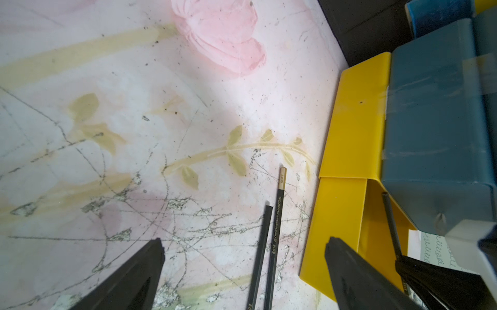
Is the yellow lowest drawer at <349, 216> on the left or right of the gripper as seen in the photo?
right
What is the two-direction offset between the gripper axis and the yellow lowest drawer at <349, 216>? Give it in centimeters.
right: 12.0 cm, then down: 6.6 cm
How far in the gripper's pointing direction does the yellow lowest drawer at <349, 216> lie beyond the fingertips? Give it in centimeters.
~8.4 cm
